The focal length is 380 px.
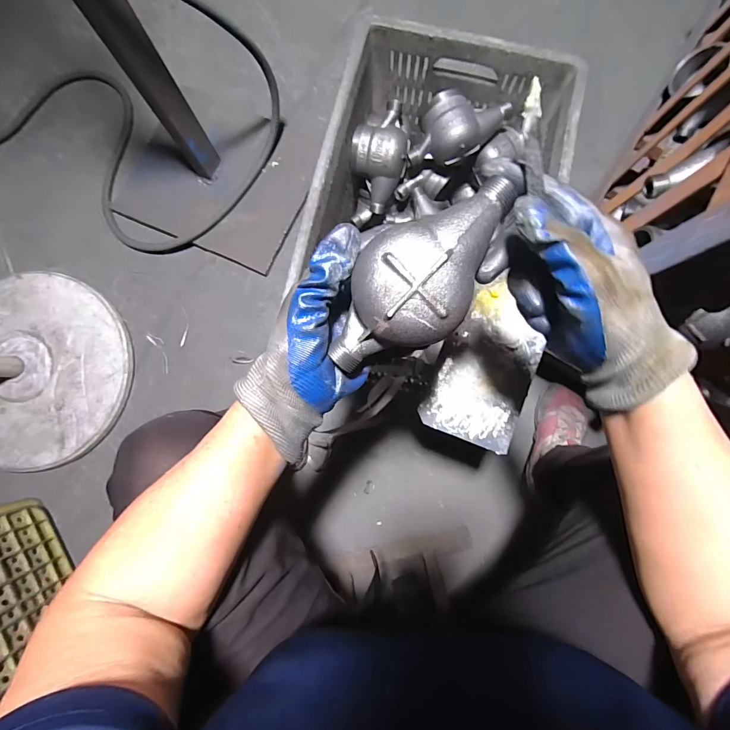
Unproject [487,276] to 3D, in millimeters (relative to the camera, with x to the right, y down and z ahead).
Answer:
(86, -62, 269)

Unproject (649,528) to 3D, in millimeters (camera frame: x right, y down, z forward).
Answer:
(194, 112, 262)

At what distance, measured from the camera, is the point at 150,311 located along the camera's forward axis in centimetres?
77.3

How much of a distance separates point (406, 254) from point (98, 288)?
2.647ft

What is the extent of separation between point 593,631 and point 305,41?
1089 mm

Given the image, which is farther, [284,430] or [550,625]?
[550,625]

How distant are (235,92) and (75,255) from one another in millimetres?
479

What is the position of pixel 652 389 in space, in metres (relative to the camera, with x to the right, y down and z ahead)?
(0.171, 0.015, 0.228)

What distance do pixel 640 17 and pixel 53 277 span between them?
1.282 m

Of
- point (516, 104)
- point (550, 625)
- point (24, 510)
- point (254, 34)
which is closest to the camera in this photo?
point (550, 625)

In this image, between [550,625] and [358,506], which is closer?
[550,625]

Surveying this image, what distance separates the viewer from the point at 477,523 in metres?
0.712

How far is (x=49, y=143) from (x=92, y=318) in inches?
16.26

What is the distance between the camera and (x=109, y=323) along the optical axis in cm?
74.6

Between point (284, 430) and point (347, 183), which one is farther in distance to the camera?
point (347, 183)

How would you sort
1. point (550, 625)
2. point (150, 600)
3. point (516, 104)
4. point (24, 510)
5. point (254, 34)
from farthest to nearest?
1. point (254, 34)
2. point (24, 510)
3. point (516, 104)
4. point (550, 625)
5. point (150, 600)

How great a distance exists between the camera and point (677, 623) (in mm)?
261

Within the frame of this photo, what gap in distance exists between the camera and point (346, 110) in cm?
52.6

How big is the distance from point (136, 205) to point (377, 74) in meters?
0.535

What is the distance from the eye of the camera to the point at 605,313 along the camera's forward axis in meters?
0.224

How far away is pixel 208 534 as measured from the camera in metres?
0.256

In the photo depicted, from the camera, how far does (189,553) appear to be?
0.826 ft

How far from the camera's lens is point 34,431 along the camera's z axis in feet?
2.418
